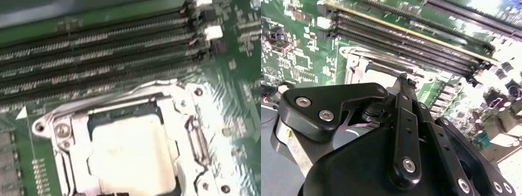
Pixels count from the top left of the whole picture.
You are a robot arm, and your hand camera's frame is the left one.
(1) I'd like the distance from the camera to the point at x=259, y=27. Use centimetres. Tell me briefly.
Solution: From where the picture was taken, the point at x=259, y=27 is about 21.2 centimeters away.
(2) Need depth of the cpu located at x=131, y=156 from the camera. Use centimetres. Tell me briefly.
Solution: Seen from the camera, the cpu located at x=131, y=156 lies at a depth of 18.2 centimeters.
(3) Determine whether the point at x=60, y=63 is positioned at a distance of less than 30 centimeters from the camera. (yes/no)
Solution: Yes.
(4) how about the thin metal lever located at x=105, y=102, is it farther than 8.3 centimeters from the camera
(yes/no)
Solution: Yes.
